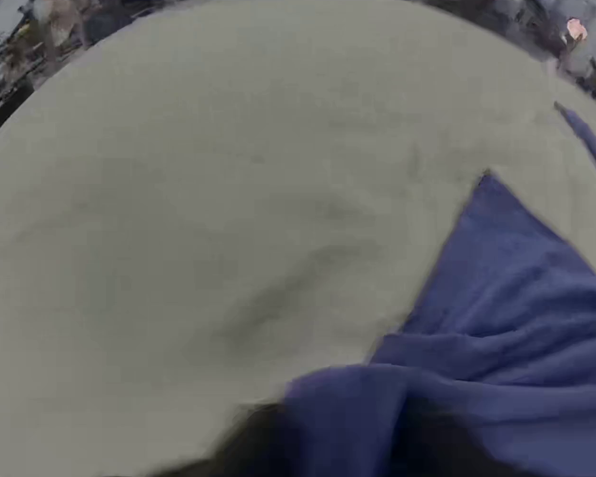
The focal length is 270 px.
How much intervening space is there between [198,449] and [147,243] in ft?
0.369

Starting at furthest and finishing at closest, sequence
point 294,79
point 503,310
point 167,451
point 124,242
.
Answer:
point 294,79 → point 124,242 → point 503,310 → point 167,451

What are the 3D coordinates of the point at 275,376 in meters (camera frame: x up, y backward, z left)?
(-0.060, -0.110, 0.012)

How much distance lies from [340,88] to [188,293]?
0.220m

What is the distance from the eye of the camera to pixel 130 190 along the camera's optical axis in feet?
0.558

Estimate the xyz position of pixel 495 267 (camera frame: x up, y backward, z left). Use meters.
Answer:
(-0.013, -0.118, -0.104)

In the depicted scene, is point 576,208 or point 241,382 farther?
point 576,208

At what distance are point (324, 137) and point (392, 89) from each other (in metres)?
0.120

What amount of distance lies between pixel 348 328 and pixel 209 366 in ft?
0.224

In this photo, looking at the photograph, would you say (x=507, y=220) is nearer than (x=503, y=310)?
No

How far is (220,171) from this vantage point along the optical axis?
175 mm

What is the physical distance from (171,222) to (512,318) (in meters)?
0.209

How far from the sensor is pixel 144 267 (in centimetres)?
13.9

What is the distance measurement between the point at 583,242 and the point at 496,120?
6.62 inches

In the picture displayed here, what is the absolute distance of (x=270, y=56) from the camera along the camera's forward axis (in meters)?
0.279

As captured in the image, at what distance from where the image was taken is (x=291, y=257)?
141mm

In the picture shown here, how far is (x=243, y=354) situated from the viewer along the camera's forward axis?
0.377 feet

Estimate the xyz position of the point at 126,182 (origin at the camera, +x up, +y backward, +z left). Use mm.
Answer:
(43, -174, 125)

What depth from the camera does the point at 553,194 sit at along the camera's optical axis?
181mm

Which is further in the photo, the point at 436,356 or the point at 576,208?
the point at 576,208

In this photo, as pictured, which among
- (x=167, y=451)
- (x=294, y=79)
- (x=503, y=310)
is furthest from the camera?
(x=294, y=79)

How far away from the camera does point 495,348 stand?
108 mm

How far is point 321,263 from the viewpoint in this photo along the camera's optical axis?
0.457ft
